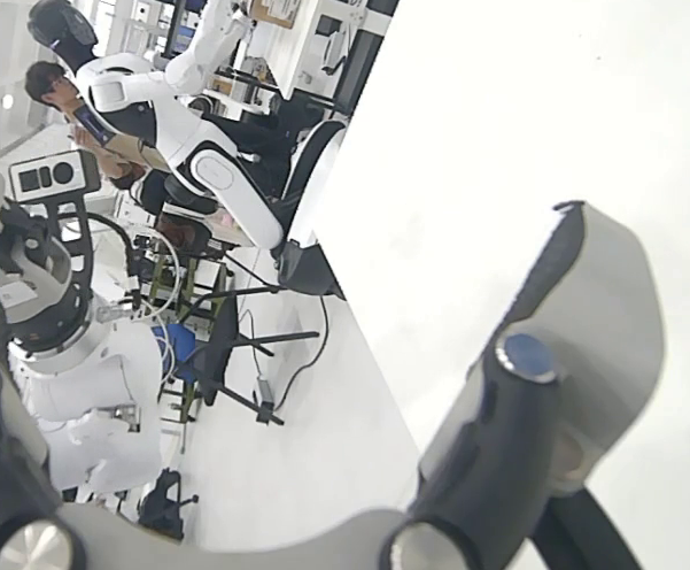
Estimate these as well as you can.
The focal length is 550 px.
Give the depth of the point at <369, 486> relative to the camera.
Roughly 5.9 ft from the viewpoint.
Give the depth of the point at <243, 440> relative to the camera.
Roughly 11.0 ft from the viewpoint.
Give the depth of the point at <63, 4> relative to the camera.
Roughly 5.1 ft from the viewpoint.
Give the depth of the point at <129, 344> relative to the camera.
Roughly 1.3 ft from the viewpoint.
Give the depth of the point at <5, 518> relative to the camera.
Roughly 0.2 ft from the viewpoint.
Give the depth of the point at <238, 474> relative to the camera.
Roughly 10.9 ft from the viewpoint.
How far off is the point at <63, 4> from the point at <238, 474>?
My estimate is 9.2 ft.
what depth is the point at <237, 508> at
Somewhere near 10.4 ft.
